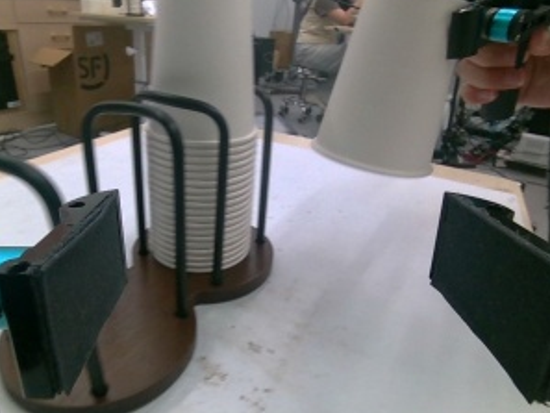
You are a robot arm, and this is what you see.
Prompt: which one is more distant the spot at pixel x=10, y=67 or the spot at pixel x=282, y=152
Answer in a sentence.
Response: The spot at pixel x=10, y=67 sits farther back.

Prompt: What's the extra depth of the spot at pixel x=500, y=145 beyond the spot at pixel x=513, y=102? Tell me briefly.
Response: Around 2606 millimeters deeper.

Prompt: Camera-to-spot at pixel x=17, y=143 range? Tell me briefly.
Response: 2336 millimeters, roughly.

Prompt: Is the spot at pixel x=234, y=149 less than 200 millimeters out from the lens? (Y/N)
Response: N.

